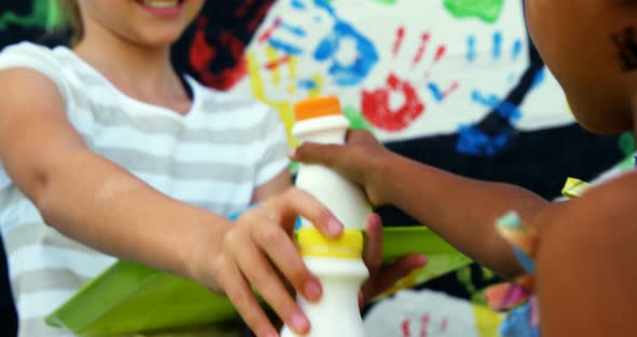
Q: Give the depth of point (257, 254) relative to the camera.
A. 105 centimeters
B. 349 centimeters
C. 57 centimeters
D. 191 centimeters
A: A.
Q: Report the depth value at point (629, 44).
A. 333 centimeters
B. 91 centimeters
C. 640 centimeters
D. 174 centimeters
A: B.
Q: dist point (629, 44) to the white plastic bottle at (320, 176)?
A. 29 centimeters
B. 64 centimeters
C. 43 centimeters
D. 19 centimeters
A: A.
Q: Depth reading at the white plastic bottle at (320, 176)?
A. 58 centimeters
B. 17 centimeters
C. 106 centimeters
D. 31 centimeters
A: C.
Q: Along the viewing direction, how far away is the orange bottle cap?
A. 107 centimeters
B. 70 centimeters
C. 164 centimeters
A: A.
